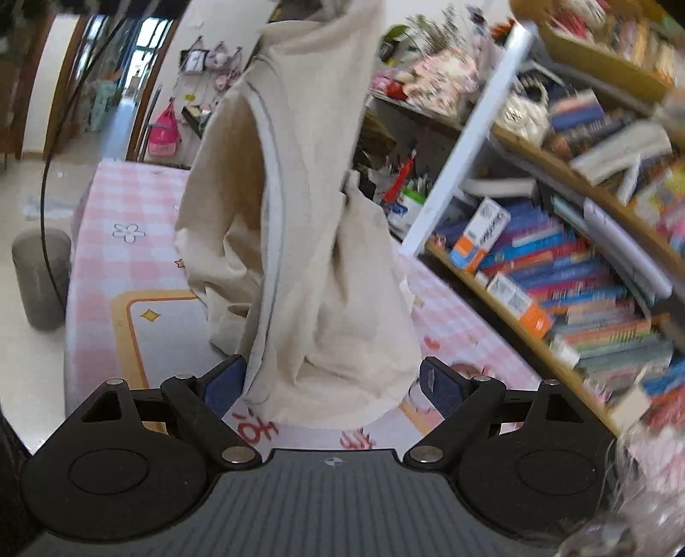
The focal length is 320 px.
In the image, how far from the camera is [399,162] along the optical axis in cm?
95.5

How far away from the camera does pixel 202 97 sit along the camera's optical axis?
2772mm

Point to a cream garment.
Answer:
[300,214]

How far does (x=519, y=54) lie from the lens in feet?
1.426

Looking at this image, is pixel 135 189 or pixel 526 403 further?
pixel 135 189

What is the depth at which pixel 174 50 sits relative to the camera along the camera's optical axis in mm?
2364

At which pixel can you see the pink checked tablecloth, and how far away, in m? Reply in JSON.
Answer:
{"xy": [129, 206], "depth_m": 0.324}

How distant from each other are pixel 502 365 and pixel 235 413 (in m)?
0.381

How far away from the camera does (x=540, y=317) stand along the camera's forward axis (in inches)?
18.76

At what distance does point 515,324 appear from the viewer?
499mm

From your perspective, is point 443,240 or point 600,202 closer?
point 600,202

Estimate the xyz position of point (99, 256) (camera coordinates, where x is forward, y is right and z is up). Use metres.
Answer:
(0.236, -0.211, 0.027)

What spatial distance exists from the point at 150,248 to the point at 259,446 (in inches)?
8.61

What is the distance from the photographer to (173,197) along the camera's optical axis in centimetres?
39.5

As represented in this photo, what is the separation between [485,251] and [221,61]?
3386 millimetres

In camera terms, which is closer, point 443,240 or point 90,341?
point 90,341

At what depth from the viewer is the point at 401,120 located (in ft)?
2.840

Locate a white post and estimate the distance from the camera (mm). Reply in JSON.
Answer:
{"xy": [467, 133], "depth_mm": 546}

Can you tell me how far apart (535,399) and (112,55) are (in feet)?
17.276

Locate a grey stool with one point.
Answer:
(41, 274)

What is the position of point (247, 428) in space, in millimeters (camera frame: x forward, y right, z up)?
(182, -52, -89)
